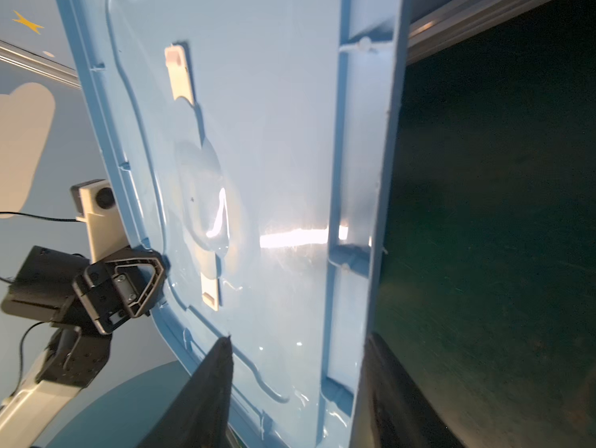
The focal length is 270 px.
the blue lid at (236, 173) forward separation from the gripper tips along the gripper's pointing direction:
0.06 m
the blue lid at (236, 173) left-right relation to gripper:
left
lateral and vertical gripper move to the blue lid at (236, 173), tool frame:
left: 0.03 m; up: 0.04 m
